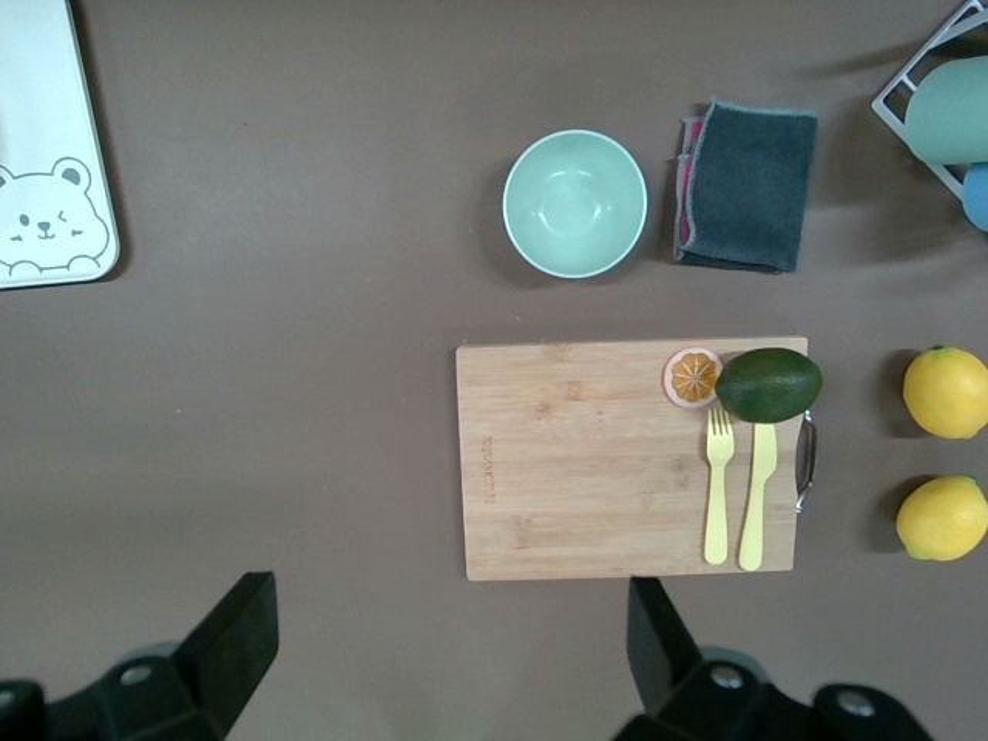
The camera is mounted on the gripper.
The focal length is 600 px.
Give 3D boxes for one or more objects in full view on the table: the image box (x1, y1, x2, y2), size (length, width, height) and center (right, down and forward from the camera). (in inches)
- folded dark teal cloth: [675, 100, 817, 273], [5.6, 4.5, 1.5], [8.8, -6.4, 20.8] in
- mint green bowl: [503, 130, 647, 278], [4.7, 4.7, 1.7], [2.7, -5.7, 20.9] in

